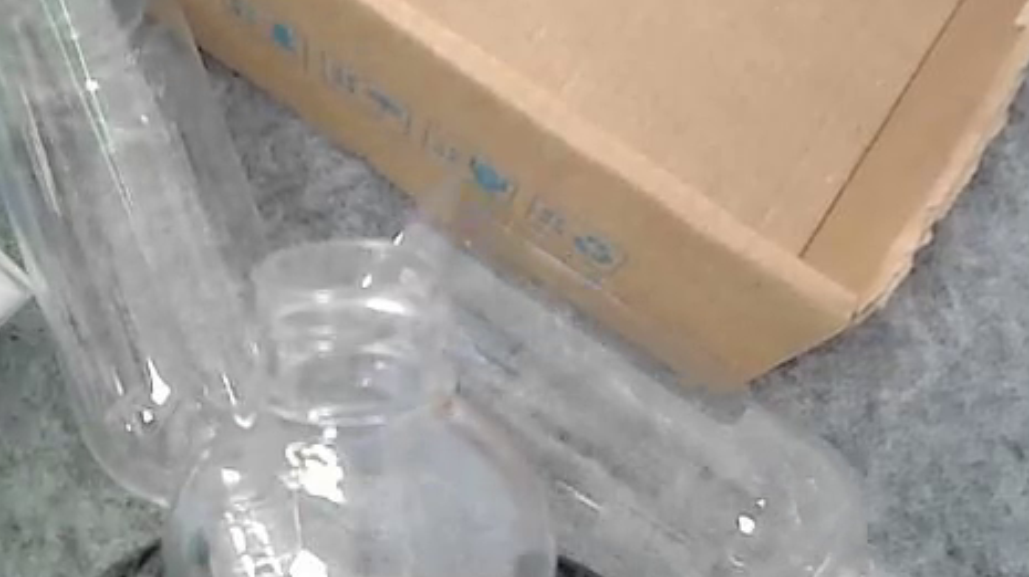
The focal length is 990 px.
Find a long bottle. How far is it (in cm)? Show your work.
Pixel: (100, 191)
Opposite edges: (23, 249), (245, 173)
Size in the image = √((245 − 23)² + (249 − 173)²) = 235 px
Actual size ≈ 4.6 cm
Depth = focal length × actual size ÷ size in the image = 990 × 4.6 ÷ 235 = 19.4 cm
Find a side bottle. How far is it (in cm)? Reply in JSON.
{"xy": [678, 471], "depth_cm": 19.6}
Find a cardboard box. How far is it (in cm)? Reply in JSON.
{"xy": [691, 160], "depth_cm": 21.6}
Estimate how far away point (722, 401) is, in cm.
19.8
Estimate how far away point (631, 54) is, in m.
0.222
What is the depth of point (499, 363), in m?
0.200
